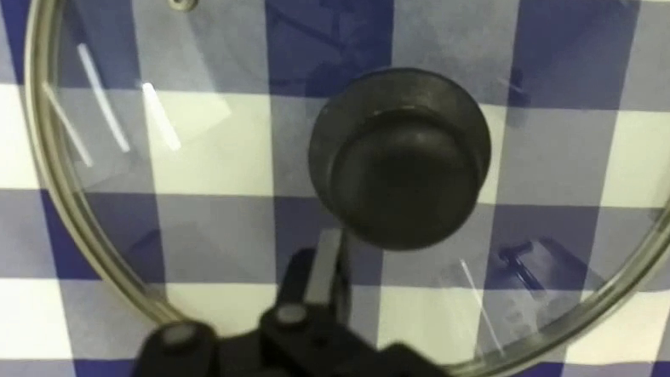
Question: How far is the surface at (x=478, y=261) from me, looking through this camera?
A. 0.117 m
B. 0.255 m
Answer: B. 0.255 m

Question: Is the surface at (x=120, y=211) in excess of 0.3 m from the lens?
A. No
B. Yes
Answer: A. No

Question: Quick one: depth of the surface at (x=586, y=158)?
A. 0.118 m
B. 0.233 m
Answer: B. 0.233 m

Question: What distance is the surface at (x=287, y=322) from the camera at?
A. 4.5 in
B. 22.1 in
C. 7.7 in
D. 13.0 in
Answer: A. 4.5 in

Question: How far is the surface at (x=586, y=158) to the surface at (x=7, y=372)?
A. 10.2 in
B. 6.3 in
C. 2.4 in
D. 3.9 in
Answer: A. 10.2 in

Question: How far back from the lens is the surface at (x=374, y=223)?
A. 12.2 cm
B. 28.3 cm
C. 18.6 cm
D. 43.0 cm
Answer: C. 18.6 cm

